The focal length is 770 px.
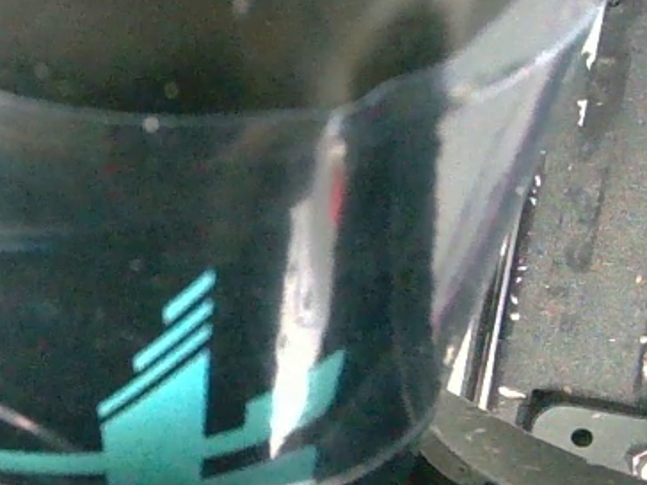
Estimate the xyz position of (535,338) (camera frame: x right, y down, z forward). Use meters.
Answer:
(0.066, 0.031, 0.261)

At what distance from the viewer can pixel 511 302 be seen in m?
0.26

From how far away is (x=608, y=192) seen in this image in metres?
0.25

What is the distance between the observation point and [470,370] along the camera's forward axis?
0.26 m

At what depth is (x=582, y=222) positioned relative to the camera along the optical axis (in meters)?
0.26

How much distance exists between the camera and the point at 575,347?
0.26 meters

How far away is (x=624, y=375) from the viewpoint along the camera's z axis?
0.855ft

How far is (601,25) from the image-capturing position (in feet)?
0.80

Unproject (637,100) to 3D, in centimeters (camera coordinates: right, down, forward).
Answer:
(9.1, -4.2, 24.8)

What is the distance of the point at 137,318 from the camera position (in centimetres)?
5.1

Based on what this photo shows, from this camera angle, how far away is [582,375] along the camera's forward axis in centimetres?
26.2
